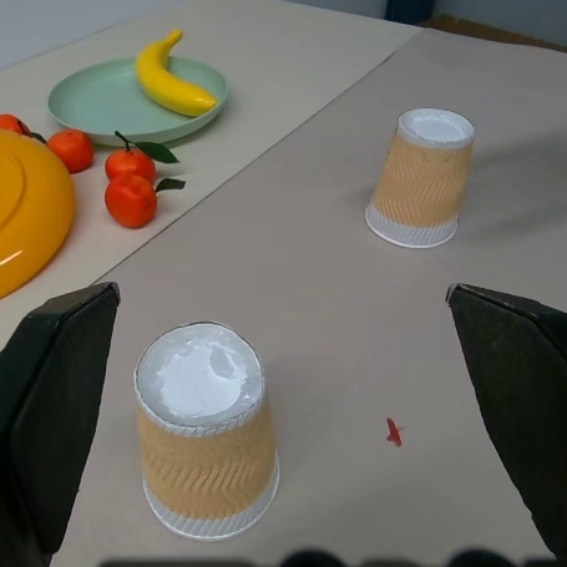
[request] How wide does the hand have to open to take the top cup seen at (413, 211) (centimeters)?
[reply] 5.8 cm
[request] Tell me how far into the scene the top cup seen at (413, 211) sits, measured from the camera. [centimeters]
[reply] 35.6 cm
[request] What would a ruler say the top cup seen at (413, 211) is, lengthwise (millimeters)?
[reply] 101 mm
